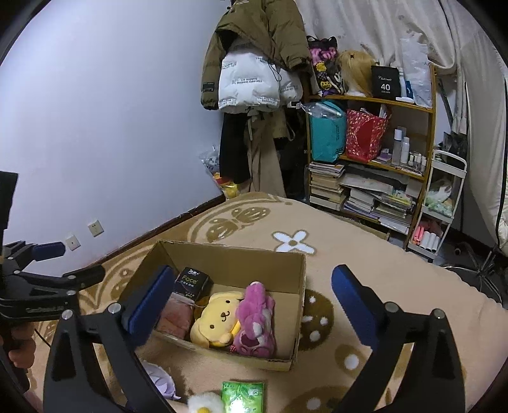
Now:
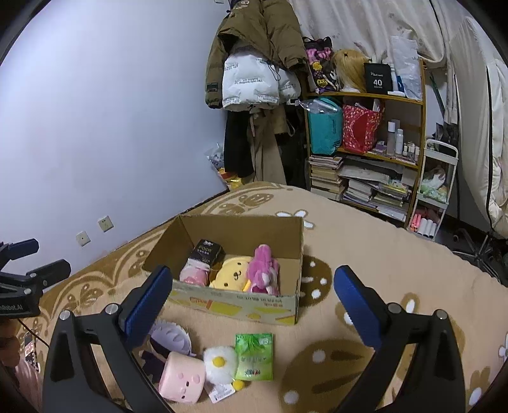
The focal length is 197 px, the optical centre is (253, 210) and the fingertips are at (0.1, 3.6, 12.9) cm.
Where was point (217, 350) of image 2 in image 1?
[203, 399]
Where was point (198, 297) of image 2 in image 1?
[180, 341]
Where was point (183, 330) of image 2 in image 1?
[166, 373]
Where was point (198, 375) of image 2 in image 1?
out of view
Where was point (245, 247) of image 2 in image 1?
[236, 278]
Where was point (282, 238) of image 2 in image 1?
[279, 274]
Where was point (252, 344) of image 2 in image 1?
[241, 395]
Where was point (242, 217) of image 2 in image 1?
[232, 249]
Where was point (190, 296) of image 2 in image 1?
[172, 339]
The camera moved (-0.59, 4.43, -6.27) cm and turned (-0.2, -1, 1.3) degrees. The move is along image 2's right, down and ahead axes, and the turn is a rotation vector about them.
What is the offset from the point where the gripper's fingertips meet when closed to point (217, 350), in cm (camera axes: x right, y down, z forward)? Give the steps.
Match in image 1: (203, 399)
Lens distortion: too large to triangulate
Depth by eye ≈ 21.5 cm
Right of the camera ≈ -4.8 cm
Down from the camera ≈ 18.9 cm
From the fingertips = (right, down, depth) - fingertips = (-4.8, 18.9, 21.5) - (0.1, 3.6, 12.9) = (-4.9, 15.3, 8.6) cm
Between the fingers? no
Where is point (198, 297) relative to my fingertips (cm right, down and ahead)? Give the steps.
Match in image 1: (180, 341)
Lens distortion: too large to triangulate
Depth by eye ≈ 26.4 cm
Right of the camera ≈ -8.1 cm
Down from the camera ≈ 12.9 cm
From the fingertips = (right, down, depth) - fingertips = (-8.1, 12.9, 26.4) - (0.1, 3.6, 12.9) = (-8.2, 9.3, 13.5) cm
Between the fingers? no
